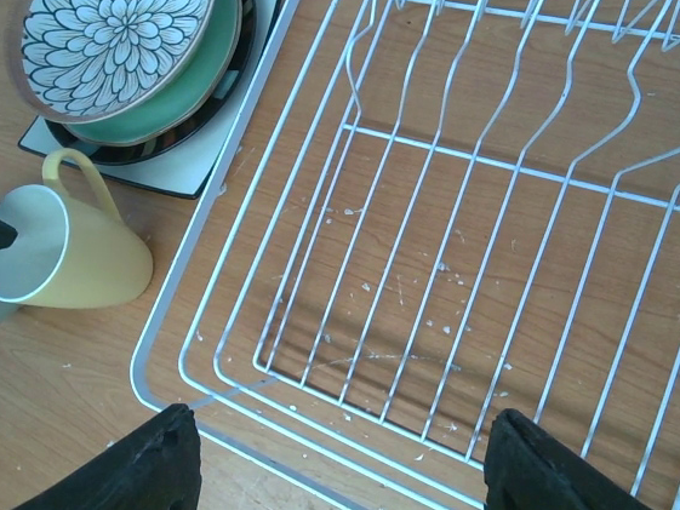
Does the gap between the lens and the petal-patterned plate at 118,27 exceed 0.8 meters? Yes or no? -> no
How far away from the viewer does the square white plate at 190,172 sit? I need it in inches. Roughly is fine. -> 15 inches
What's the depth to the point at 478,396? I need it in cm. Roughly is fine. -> 31 centimeters
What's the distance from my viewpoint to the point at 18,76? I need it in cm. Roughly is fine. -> 39 centimeters
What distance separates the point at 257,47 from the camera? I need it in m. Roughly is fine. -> 0.39 meters
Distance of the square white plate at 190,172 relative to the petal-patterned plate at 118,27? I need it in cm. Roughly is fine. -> 15 centimeters
